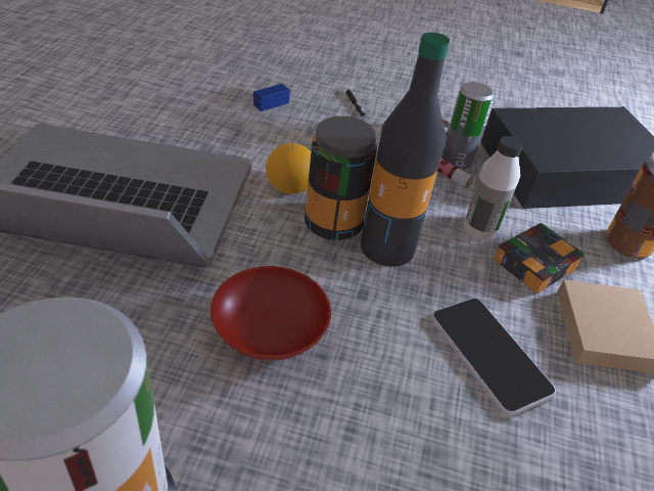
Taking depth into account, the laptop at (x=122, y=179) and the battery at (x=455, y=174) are 50.2 centimetres apart.
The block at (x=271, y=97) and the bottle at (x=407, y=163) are 43.6 centimetres apart.
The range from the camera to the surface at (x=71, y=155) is 90.6 centimetres.
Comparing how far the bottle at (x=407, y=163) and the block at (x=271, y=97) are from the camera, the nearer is the bottle.
